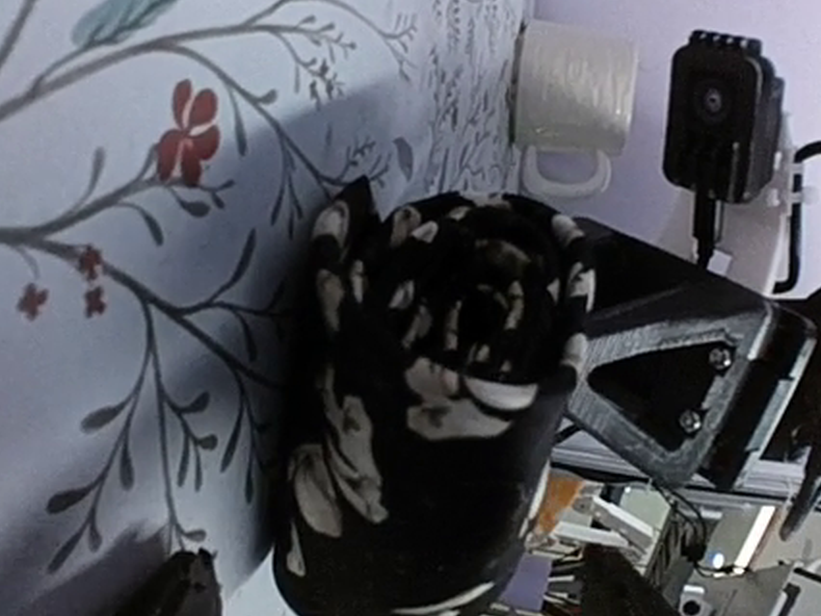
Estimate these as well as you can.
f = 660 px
Using the gripper's own axes, the move from the fingertips to the floral cloth at (x=103, y=39) is 3 cm to the left, 8 cm up and 1 cm forward.
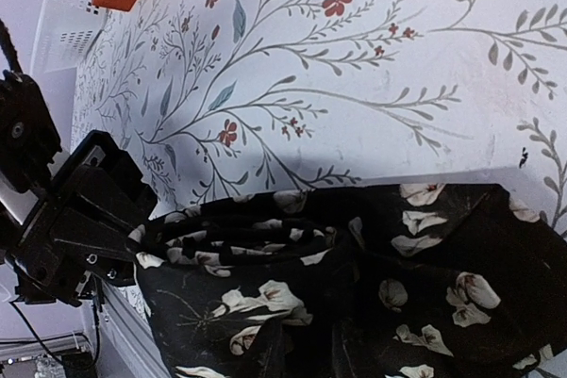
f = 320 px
Using the gripper's own axes, the move from the fingertips to the floral cloth at (x=458, y=290) is 4 cm to the right, 2 cm up and 0 cm back.
